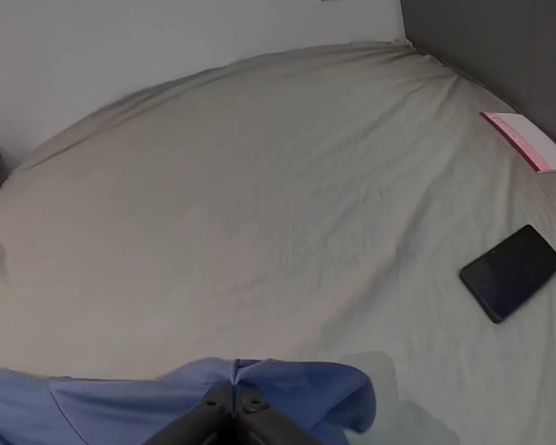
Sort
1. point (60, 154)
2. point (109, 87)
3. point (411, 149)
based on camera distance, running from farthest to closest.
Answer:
point (109, 87), point (60, 154), point (411, 149)

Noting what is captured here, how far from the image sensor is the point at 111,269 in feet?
1.274

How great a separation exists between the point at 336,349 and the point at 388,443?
0.104 m

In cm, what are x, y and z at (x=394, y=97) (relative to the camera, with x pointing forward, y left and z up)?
(61.5, -27.9, 30.0)

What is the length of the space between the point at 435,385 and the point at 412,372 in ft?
0.091

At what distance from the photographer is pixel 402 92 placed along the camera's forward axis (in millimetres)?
629

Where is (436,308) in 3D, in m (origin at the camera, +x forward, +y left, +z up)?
(0.266, -0.170, -0.083)

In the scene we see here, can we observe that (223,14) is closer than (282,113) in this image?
No

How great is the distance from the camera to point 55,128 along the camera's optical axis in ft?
3.848

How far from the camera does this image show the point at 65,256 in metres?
0.439

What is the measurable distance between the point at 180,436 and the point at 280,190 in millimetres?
397

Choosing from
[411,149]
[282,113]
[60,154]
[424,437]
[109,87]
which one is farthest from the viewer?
[109,87]

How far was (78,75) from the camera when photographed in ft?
3.332

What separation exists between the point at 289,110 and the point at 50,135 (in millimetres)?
1386

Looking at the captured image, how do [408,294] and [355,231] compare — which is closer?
[408,294]

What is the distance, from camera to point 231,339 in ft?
0.923

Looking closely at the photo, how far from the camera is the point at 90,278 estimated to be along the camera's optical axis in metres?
0.385

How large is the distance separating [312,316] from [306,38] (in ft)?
3.812

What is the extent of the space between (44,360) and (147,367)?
19.8 centimetres

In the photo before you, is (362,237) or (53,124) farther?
(53,124)

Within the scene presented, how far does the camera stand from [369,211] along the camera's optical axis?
37.6 cm

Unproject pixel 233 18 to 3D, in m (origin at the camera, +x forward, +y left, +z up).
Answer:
(0.975, 0.142, 0.834)

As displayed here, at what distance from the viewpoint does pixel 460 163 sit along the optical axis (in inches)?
16.48
